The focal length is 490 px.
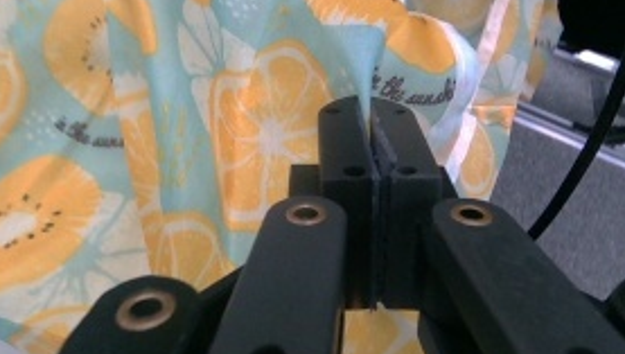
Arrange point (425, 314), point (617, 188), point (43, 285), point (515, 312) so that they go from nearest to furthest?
point (515, 312)
point (425, 314)
point (43, 285)
point (617, 188)

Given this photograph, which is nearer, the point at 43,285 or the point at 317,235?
the point at 317,235

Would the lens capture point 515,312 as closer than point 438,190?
Yes

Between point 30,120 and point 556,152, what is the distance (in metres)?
1.289

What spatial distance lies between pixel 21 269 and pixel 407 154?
0.164 metres

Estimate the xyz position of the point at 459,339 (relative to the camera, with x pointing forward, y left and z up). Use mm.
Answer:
(77, -23, -25)

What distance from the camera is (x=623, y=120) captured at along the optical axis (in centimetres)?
136.2

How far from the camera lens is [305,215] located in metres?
0.082

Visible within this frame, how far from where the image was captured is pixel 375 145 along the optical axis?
0.104m

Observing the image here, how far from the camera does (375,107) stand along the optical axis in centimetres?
12.2

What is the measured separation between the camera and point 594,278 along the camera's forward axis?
1.043 m

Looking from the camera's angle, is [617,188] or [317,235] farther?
[617,188]

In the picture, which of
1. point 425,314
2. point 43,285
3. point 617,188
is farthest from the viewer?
point 617,188

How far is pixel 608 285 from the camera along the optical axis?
104.0 centimetres

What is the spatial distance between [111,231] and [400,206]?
0.146 meters

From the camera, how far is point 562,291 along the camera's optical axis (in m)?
0.061

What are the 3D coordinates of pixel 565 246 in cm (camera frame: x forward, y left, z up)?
(107.8, -56.2, -15.5)

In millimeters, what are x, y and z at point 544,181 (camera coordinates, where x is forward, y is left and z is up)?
(1190, -574, -10)

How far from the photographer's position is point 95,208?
20.0 centimetres

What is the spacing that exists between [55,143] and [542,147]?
1.267 m

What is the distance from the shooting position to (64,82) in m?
0.210
